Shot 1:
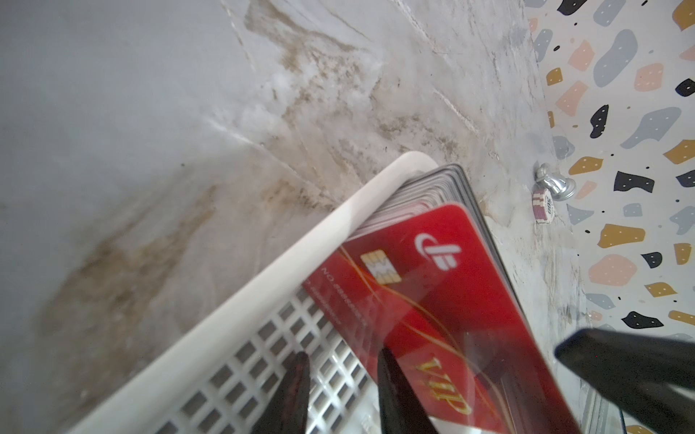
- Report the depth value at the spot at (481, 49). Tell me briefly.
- Somewhere near 236 millimetres.
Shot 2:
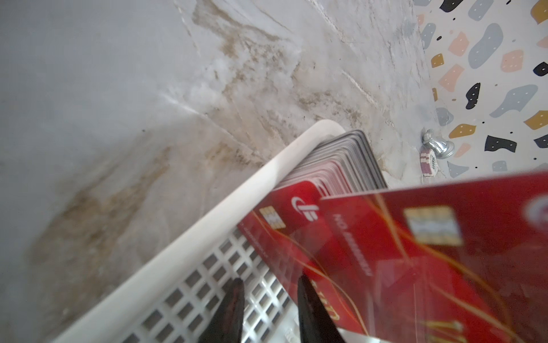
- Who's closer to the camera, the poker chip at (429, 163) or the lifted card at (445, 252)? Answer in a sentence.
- The lifted card is closest.
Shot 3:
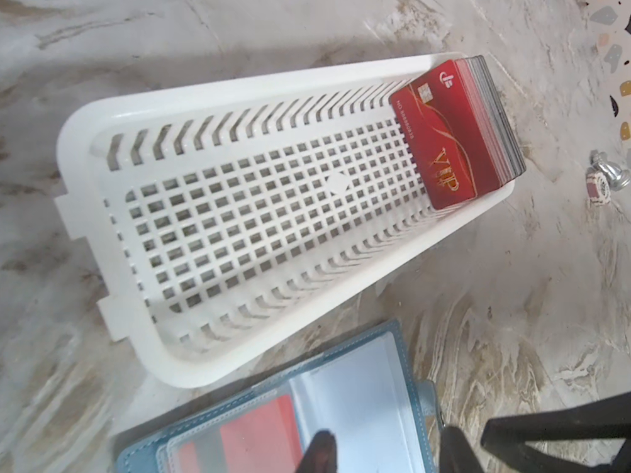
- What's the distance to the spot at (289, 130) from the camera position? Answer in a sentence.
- It's roughly 254 millimetres from the lens.
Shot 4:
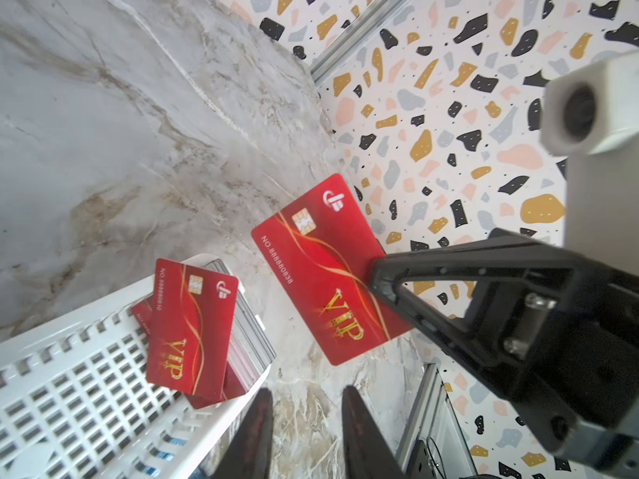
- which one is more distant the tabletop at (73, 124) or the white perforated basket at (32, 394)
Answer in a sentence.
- My answer is the tabletop.
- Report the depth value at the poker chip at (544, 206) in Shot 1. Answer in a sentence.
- I'd say 276 millimetres.
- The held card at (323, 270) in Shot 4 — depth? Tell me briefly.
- About 139 millimetres from the camera.
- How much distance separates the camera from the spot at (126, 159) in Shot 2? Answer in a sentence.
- The depth is 79 millimetres.
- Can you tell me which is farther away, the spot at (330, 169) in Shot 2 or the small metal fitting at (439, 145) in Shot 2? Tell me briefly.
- Looks like the small metal fitting at (439, 145) in Shot 2.
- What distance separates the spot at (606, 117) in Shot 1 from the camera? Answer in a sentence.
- The depth is 372 millimetres.
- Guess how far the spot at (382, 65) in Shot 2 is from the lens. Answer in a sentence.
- It's about 234 millimetres away.
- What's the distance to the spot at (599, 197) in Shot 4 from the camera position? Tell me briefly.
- About 124 millimetres.
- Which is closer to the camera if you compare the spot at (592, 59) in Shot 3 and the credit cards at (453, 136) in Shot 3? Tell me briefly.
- The credit cards at (453, 136) in Shot 3.
